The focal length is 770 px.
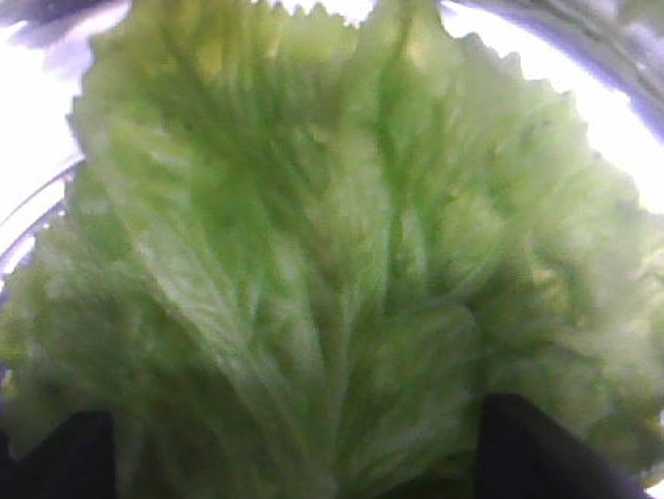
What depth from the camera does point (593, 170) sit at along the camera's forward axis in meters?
0.118

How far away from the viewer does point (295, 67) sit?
0.358ft

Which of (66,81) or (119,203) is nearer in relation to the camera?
(119,203)

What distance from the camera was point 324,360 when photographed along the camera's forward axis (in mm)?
112

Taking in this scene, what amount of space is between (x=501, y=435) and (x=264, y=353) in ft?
0.115

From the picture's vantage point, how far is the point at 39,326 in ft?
0.380

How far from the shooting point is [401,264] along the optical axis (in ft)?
0.373

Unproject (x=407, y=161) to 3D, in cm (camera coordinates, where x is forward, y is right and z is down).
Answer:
(11.2, 1.1, -1.3)

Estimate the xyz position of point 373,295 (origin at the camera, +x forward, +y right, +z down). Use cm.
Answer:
(11.3, 0.6, 0.7)

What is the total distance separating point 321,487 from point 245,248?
0.120ft

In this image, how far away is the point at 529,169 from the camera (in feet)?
0.378

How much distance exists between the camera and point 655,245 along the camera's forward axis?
0.122m

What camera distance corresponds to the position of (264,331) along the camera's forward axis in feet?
0.363

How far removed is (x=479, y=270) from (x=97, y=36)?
6.6 centimetres

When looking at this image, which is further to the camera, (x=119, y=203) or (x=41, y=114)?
(x=41, y=114)

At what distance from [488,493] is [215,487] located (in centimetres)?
4.0

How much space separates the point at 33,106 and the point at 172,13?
1.47 inches

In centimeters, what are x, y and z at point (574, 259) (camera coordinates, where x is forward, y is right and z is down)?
(11.7, 3.6, 0.2)

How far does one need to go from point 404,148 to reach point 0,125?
0.224ft

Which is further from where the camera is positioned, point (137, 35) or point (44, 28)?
point (44, 28)

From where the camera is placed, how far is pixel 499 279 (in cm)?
11.6
